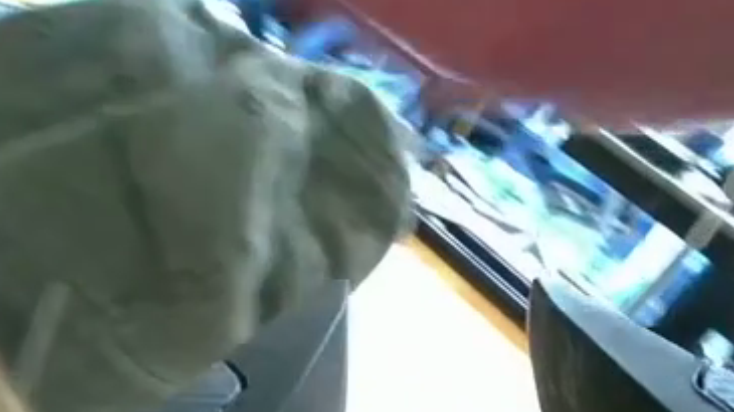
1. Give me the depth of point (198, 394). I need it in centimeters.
It's about 6.9 centimeters away.
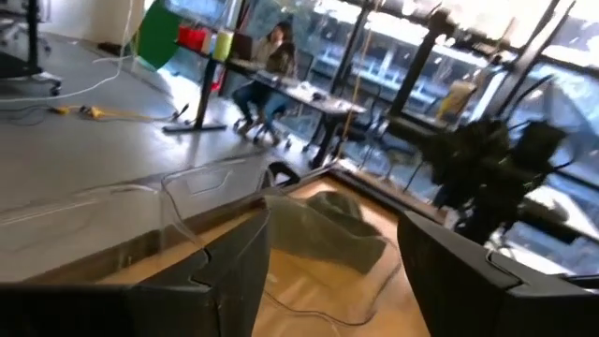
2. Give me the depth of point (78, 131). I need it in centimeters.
It's about 234.9 centimeters away.
